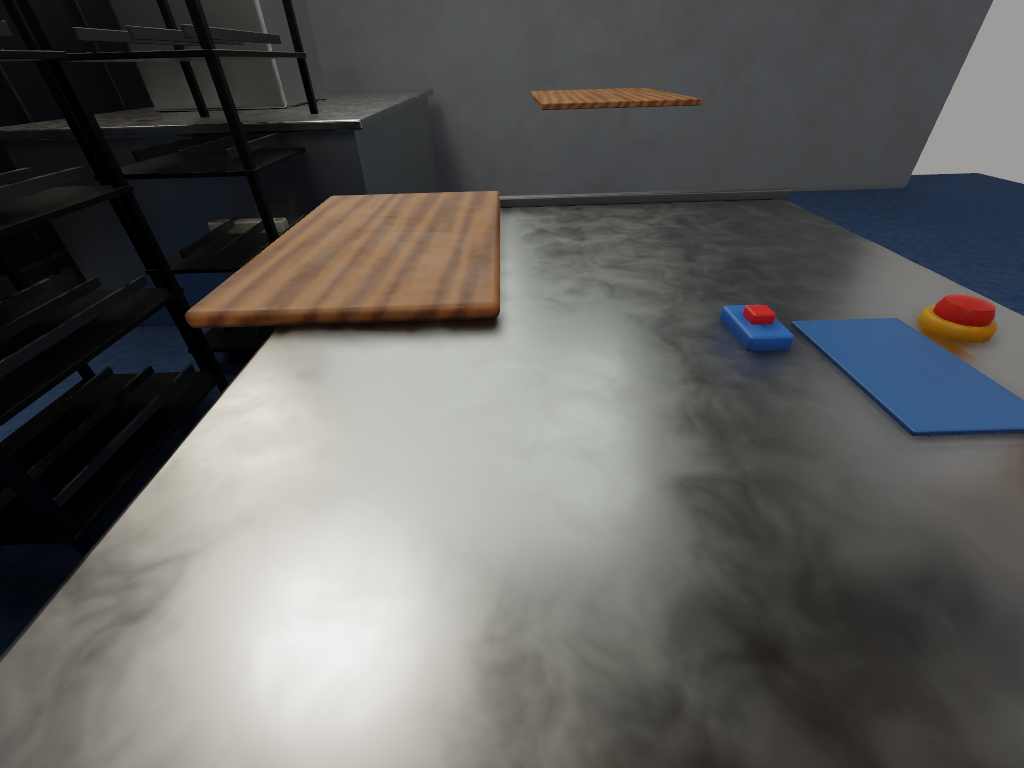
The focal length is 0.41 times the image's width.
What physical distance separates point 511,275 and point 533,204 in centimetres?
39.2

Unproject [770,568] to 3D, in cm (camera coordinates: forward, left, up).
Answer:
(28.7, -16.8, -12.0)

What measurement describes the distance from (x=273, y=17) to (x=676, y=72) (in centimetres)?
315.8

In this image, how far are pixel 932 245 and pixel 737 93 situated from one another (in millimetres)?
2017

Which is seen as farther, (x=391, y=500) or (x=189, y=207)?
(x=189, y=207)

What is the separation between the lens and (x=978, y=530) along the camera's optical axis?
0.305 meters

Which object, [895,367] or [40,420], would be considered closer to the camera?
[895,367]

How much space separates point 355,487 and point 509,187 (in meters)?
4.431

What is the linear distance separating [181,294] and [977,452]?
2.005 meters

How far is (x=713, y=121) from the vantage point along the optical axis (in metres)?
4.006

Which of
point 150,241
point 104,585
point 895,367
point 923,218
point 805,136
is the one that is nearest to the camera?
point 104,585

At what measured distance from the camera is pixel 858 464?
35.7cm

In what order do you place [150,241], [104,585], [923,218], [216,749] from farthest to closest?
[923,218], [150,241], [104,585], [216,749]

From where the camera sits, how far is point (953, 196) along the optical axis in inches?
160.99

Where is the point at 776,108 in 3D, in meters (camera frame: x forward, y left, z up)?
(3.956, -2.372, 2.470)

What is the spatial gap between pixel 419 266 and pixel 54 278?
2976 millimetres

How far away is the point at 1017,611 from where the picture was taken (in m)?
0.261

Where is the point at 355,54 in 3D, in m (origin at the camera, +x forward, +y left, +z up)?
(3.668, 1.301, 2.739)

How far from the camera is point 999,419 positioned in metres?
0.387

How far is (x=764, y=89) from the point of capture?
3.869 m

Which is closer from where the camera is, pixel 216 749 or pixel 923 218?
pixel 216 749

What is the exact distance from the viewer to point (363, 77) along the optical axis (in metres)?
3.761

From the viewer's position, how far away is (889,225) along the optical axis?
346.4 centimetres
